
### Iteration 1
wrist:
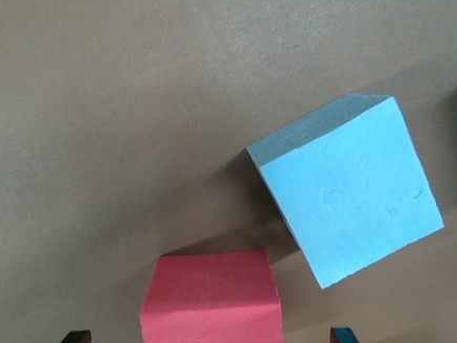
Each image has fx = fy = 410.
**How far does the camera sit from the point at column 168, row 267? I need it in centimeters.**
21.4 cm

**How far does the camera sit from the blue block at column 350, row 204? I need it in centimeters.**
16.3 cm

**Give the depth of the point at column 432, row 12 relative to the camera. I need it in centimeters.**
20.2 cm


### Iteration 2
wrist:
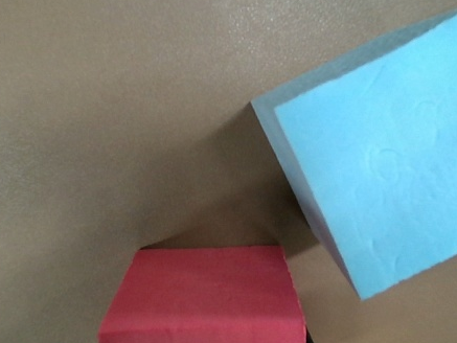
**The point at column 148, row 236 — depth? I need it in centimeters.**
16.8 cm

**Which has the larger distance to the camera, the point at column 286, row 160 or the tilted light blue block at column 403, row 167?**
The point at column 286, row 160

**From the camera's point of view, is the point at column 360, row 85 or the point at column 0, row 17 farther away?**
The point at column 0, row 17


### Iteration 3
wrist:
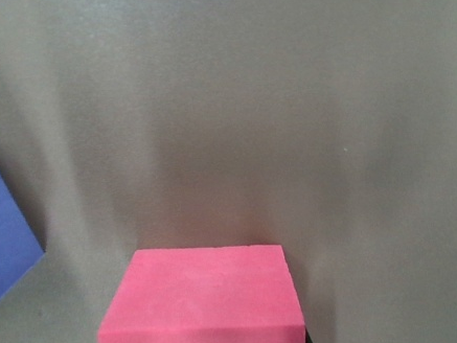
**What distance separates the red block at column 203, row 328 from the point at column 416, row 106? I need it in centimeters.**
11.8 cm


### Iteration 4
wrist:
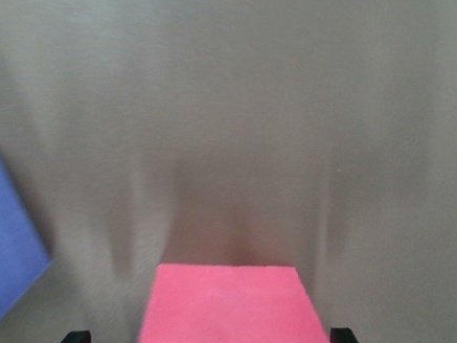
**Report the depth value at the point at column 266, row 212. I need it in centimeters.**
17.7 cm

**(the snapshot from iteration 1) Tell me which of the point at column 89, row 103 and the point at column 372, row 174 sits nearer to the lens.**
The point at column 372, row 174

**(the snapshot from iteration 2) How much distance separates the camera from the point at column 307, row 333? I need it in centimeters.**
14.0 cm

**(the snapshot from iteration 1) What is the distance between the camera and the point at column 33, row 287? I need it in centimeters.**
22.8 cm

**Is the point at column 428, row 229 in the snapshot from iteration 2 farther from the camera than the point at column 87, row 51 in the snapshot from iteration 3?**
No

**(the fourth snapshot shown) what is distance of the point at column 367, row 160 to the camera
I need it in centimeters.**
17.5 cm

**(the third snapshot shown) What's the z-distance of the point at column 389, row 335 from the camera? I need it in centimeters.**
18.1 cm

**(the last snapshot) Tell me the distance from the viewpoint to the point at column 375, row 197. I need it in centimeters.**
17.9 cm

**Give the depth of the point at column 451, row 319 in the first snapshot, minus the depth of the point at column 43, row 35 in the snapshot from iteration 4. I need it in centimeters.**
8.2 cm

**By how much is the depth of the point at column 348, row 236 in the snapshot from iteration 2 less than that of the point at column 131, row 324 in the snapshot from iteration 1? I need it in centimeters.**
12.6 cm

